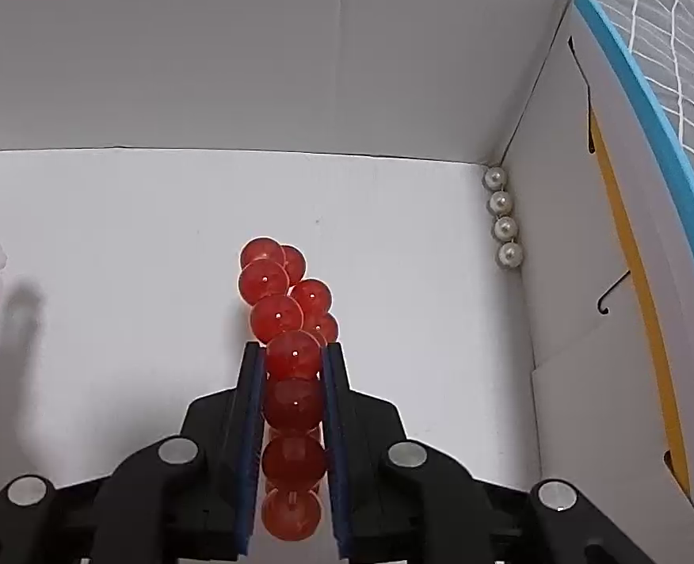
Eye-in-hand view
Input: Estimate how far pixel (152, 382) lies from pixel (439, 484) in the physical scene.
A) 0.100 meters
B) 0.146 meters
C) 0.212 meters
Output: B
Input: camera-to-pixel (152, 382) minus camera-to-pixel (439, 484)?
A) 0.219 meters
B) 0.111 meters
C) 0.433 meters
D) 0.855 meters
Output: B
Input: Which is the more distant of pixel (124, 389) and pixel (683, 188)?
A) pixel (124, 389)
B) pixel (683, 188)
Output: A
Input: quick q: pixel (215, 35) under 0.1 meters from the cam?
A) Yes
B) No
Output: B
